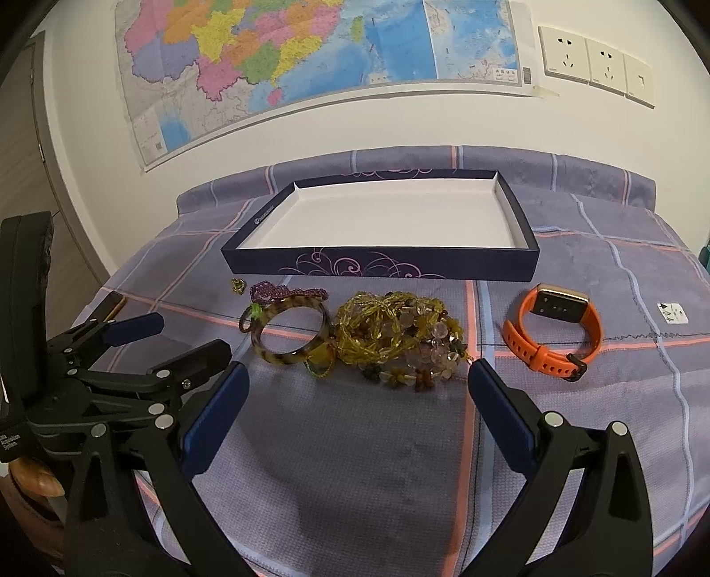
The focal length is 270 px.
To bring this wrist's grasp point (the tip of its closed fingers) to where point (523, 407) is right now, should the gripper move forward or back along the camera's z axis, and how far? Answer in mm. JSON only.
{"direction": "back", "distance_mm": 58}

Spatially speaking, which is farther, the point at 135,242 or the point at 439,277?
the point at 135,242

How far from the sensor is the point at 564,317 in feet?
0.500

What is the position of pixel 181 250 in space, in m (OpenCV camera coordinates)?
(-0.276, -0.055, 0.360)

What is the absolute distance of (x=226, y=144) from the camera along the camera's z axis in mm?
476

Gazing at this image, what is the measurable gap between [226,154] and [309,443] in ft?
1.898

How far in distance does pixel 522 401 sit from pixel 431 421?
0.223ft

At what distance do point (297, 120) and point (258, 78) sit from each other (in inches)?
4.77

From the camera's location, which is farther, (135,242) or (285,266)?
(135,242)

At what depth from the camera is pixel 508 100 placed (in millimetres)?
301

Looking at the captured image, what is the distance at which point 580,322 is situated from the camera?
0.484 feet

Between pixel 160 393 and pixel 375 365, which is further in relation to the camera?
pixel 375 365

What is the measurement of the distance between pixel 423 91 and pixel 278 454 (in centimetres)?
47.0

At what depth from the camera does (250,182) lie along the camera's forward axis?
494mm

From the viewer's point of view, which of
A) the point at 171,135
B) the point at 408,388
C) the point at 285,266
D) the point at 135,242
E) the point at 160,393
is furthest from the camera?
the point at 135,242

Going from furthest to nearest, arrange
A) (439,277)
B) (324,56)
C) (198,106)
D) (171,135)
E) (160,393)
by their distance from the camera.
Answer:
(171,135)
(198,106)
(324,56)
(439,277)
(160,393)

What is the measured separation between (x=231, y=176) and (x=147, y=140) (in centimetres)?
34.8

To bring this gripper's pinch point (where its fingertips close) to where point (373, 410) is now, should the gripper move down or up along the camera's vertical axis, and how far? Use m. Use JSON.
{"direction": "down", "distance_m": 0.034}

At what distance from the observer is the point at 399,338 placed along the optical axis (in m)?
0.162

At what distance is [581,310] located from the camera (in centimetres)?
14.3

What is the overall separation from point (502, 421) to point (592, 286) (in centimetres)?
18.3

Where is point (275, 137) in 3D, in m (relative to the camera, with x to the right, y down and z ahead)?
(-0.156, -0.282, 0.447)

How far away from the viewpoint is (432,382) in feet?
0.476

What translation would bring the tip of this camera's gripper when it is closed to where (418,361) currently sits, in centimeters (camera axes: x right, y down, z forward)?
(3.5, 0.8, 2.5)

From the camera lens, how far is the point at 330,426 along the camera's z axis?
0.139 metres

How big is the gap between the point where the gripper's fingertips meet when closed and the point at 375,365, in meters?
0.032

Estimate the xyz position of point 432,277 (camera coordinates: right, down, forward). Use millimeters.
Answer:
(61, -7, 216)
